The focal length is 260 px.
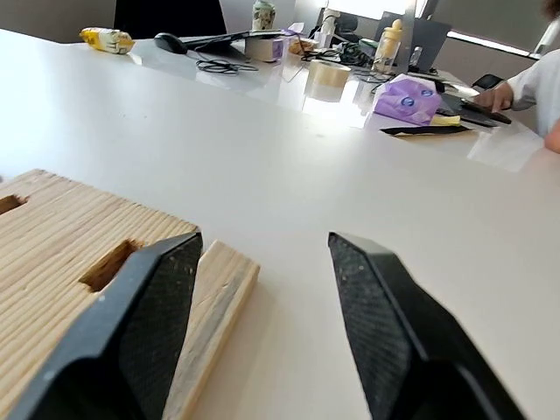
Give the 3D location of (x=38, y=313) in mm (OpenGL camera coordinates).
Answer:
(-98, -37, -110)

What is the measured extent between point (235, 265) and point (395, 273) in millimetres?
101

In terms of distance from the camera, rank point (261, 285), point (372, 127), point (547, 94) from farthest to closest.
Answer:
point (547, 94)
point (372, 127)
point (261, 285)

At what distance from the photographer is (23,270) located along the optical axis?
12.3 centimetres

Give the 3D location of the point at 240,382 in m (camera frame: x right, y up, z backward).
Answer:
(-0.015, -0.072, -0.120)

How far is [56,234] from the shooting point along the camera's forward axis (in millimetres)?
142

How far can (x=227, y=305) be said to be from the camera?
0.133 metres

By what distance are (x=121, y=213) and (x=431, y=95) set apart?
1.875 feet

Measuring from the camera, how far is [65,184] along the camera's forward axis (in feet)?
0.573

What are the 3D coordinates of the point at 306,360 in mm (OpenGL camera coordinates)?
(16, -69, -135)

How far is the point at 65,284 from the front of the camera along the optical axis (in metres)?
0.122

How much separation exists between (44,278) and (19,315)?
0.75 inches

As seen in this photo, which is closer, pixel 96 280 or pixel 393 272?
pixel 393 272

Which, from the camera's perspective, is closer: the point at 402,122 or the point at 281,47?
the point at 402,122

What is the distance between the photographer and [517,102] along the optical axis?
80.2cm

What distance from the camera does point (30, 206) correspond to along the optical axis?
0.155m

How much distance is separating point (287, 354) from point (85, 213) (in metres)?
0.140

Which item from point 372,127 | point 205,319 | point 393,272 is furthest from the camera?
point 372,127

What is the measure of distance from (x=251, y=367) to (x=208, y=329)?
28 mm

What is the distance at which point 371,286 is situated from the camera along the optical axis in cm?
6.8

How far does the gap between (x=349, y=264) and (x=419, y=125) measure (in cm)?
56.8

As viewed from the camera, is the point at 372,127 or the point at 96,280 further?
the point at 372,127

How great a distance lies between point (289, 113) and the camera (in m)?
0.446
